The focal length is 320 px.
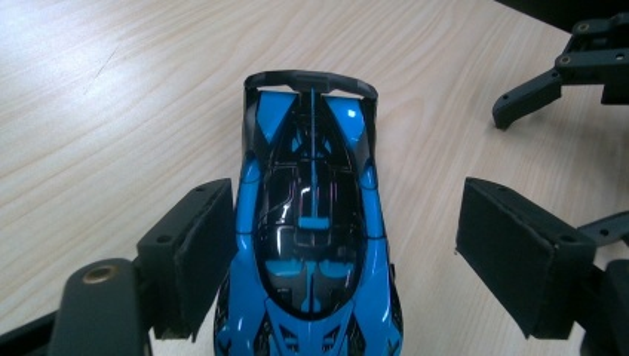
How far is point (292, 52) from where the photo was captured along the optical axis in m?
0.229

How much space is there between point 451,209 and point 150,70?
19.8 centimetres

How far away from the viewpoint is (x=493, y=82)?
24.4 centimetres

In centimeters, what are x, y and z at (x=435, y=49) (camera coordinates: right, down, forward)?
(9.6, -10.3, 25.7)

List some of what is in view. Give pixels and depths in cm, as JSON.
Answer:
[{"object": "toy race car", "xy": [315, 223], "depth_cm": 12.6}]

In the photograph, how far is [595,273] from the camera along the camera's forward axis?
6.1cm

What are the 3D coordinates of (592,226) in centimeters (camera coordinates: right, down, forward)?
(13.2, 2.3, 15.2)

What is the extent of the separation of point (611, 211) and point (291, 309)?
0.661ft

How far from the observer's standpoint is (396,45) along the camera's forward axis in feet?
0.828

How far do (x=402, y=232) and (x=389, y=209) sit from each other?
0.013 meters

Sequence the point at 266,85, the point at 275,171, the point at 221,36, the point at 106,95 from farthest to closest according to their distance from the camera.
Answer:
the point at 221,36 → the point at 106,95 → the point at 266,85 → the point at 275,171

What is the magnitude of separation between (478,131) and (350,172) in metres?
0.119

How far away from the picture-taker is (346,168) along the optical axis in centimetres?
14.1

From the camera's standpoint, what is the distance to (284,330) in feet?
0.356

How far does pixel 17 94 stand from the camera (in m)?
0.177

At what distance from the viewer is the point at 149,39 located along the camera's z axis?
217 millimetres

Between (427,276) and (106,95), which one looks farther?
(106,95)

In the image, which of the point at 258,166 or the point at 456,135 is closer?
the point at 258,166
